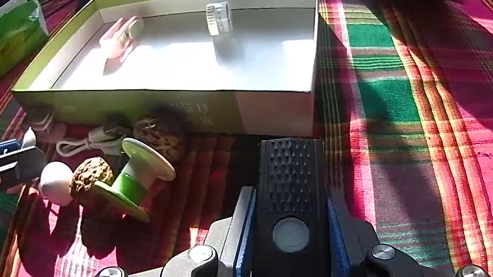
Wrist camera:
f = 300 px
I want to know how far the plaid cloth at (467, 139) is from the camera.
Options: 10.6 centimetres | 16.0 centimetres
16.0 centimetres
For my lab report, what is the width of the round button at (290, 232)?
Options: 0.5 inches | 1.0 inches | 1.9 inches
0.5 inches
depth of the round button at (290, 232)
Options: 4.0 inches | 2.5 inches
4.0 inches
